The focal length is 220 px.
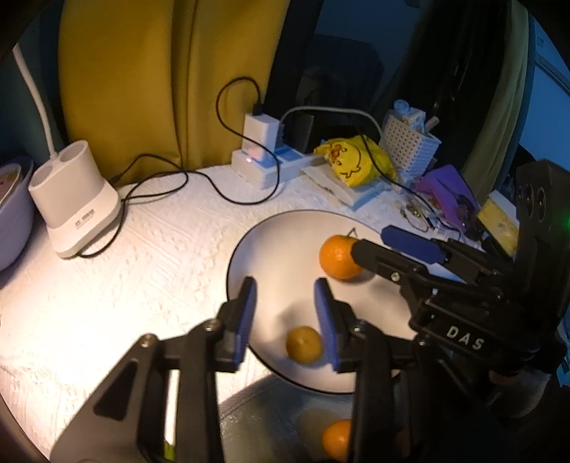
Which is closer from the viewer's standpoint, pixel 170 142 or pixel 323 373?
pixel 323 373

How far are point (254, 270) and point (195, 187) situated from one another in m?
0.150

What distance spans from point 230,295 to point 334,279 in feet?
0.330

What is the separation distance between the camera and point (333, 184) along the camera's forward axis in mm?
295

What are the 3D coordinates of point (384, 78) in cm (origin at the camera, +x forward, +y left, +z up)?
(48.8, -30.5, 45.5)

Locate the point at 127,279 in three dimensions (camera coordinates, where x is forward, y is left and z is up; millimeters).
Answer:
(154, 138, -44)

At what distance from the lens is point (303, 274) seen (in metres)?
0.194

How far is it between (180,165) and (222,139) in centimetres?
7.2

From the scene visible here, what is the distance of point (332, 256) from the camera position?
0.590ft

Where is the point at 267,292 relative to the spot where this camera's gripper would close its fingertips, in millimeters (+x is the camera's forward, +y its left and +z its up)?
(43, 13, -16)

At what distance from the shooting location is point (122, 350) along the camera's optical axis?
4.38 inches

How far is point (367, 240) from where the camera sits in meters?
0.137

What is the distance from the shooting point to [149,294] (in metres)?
0.152

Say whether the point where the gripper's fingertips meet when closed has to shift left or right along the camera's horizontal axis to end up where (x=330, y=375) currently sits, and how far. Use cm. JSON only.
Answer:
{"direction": "right", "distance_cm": 3.4}

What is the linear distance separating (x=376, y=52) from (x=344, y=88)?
0.561 ft

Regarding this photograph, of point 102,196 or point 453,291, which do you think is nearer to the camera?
point 453,291

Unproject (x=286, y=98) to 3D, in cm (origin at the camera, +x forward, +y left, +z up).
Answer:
(32.7, -0.6, 22.7)

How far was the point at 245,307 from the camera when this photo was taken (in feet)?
0.300

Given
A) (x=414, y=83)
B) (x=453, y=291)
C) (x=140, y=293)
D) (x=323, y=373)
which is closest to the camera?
(x=453, y=291)

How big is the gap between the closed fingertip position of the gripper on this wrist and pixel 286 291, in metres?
0.051

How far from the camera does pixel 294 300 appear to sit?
0.174m

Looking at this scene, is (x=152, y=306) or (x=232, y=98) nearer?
(x=152, y=306)

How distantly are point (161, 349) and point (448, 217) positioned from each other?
416 millimetres

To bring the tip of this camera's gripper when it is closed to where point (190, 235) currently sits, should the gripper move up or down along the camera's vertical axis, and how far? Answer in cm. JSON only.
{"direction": "up", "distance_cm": 2.9}

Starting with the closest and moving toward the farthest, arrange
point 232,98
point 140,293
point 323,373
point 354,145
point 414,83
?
point 323,373 → point 140,293 → point 232,98 → point 354,145 → point 414,83

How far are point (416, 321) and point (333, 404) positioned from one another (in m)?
0.097

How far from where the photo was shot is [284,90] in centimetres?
31.4
